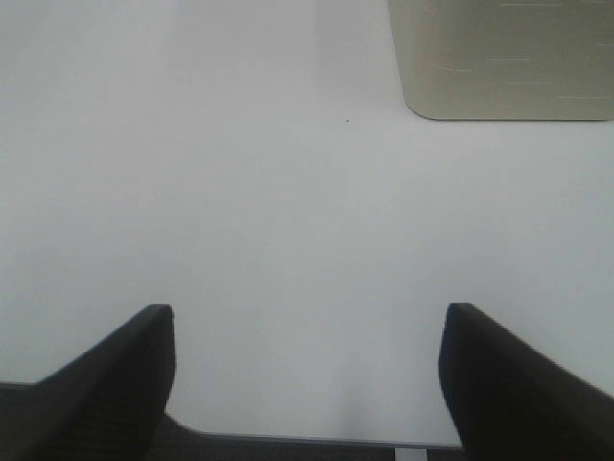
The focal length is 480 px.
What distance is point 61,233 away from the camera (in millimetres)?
373

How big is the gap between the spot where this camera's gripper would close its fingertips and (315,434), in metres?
0.21

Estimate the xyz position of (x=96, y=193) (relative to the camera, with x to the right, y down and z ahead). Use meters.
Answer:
(-0.173, -0.017, 0.396)

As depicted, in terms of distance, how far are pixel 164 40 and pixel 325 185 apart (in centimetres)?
25.5

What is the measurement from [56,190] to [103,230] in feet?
0.20

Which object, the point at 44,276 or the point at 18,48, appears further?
the point at 18,48

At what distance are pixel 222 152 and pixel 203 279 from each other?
12.5cm

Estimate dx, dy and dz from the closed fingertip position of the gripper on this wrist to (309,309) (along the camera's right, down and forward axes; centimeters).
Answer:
(0.1, 3.7, 22.2)

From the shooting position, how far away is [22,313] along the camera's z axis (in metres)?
0.34

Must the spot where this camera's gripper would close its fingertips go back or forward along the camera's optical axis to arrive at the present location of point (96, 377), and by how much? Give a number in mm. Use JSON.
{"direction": "back", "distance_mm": 38}

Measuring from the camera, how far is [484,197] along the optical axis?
0.40m

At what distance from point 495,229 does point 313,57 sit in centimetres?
25.7

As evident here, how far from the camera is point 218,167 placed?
1.362 ft

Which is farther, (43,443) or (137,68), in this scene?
(137,68)

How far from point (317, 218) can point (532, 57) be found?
0.21 m

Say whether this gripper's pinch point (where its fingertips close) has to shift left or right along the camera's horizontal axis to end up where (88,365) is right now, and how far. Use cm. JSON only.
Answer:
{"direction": "left", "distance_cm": 3.9}

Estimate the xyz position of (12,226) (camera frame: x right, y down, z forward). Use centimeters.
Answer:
(-22.8, 0.9, 37.6)

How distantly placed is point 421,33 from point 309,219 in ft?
0.57

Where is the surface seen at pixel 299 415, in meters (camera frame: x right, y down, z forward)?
(-0.005, 0.127, 0.304)

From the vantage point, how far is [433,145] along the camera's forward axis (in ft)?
1.43

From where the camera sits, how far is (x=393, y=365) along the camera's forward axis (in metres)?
0.32

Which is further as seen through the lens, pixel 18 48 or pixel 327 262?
pixel 18 48

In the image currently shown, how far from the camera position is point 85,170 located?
1.343ft

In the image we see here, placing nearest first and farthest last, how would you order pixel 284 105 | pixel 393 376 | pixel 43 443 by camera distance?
pixel 43 443 → pixel 393 376 → pixel 284 105

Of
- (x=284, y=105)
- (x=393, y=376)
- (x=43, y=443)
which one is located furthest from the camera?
(x=284, y=105)

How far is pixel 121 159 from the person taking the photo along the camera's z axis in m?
0.42

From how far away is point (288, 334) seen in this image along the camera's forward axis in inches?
13.08
